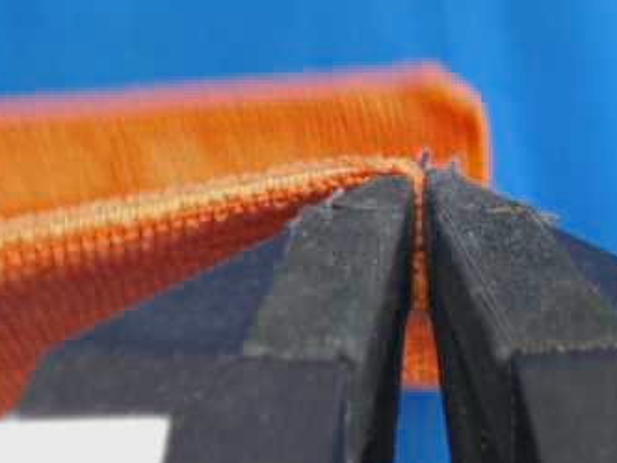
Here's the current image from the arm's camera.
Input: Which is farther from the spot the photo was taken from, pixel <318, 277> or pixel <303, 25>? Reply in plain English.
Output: Pixel <303, 25> is further.
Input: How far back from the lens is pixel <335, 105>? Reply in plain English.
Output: Approximately 250 mm.
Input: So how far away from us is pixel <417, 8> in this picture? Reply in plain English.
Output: 255 mm from the camera.
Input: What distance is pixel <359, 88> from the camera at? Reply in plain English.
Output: The camera is 250 mm from pixel <359, 88>.
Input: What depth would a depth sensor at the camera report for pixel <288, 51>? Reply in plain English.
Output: It's 255 mm away.
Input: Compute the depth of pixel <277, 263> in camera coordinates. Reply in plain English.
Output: 105 mm or so.
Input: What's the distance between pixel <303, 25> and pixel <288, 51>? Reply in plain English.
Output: Best guess: 7 mm.
